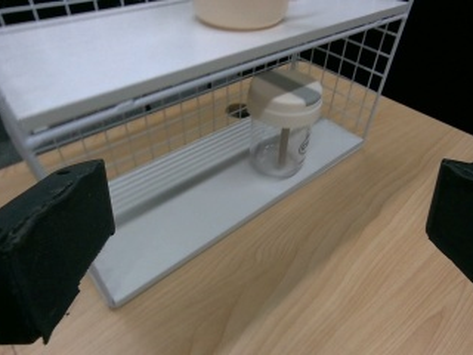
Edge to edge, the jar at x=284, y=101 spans seven centimetres.
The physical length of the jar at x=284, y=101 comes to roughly thirteen centimetres.
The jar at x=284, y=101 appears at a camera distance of thirty-two centimetres.
